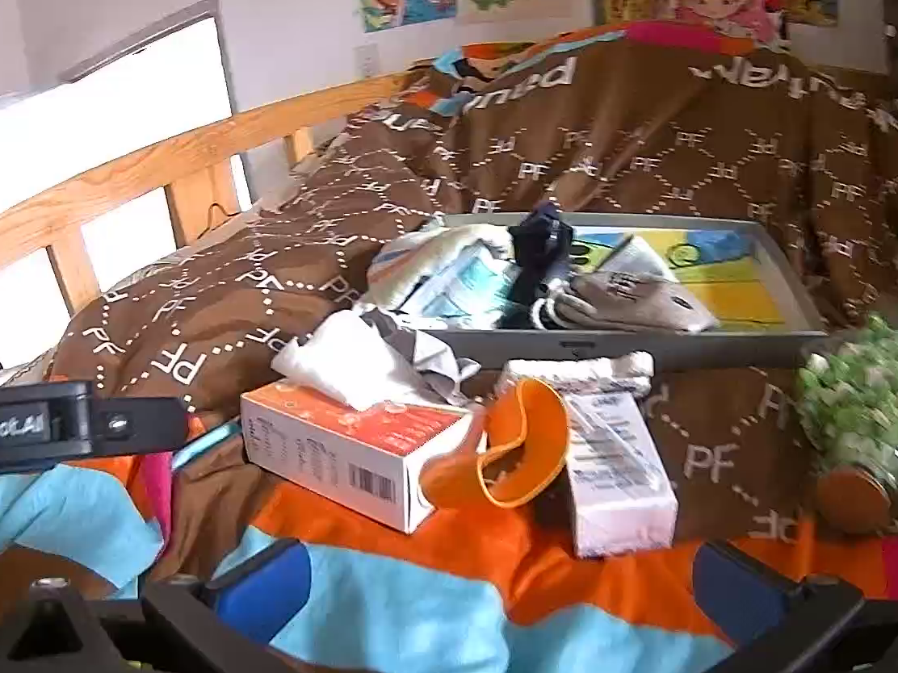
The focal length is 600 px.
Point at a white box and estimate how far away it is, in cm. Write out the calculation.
Position in the image: (616, 477)
Edges: (567, 470), (660, 458)
Size in pixels = sqrt((660 - 567)^2 + (470 - 458)^2) = 94 px
True size: about 5.3 cm
Distance = focal length * true size / size in pixels = 600 * 5.3 / 94 = 33.8 cm
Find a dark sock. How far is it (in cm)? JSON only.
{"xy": [539, 243], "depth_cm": 44.4}
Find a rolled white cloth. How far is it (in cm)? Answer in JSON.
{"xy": [576, 372], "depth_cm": 36.4}
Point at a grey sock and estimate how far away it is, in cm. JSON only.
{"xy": [624, 307], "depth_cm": 42.1}
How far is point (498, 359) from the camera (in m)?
0.435
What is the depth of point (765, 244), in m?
0.552
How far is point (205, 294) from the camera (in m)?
0.424
